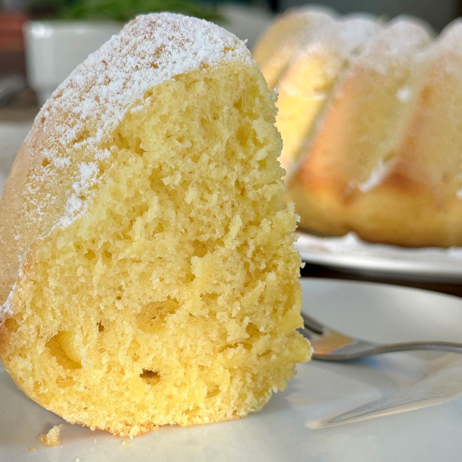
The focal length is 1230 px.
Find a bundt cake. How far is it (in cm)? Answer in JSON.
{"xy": [148, 240], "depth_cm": 26.0}
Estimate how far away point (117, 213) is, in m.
0.254
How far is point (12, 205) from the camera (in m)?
0.264
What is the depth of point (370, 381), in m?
0.276
